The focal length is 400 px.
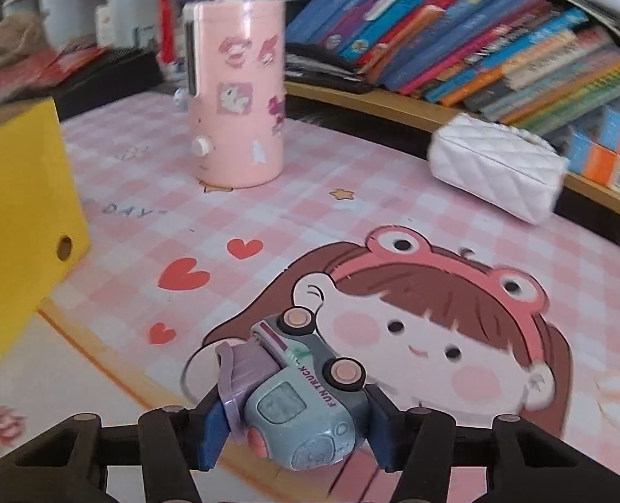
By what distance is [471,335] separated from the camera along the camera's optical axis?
8.98 inches

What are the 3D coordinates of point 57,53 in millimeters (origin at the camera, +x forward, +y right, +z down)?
(696, -549, -461)

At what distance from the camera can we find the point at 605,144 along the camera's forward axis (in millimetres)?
328

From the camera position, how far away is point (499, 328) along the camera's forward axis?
0.233 metres

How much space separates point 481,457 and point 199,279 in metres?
0.210

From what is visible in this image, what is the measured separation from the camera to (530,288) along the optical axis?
266 millimetres

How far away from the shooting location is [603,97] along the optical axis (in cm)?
33.8

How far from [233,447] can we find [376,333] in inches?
4.06

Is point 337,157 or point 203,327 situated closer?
point 203,327

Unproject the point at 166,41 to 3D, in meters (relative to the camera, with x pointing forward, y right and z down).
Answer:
(0.555, -0.222, -0.341)

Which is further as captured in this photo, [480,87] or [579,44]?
[480,87]

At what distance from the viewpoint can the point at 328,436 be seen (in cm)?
10.7

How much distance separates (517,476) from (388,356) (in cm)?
15.6

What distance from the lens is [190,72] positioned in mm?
293

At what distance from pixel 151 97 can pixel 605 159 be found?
0.653 meters

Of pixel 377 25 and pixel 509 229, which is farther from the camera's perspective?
pixel 377 25

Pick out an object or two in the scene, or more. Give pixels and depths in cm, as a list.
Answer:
- bench (418,218): 32.7 cm
- toy truck (296,397): 11.5 cm

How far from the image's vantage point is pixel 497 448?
0.072 meters
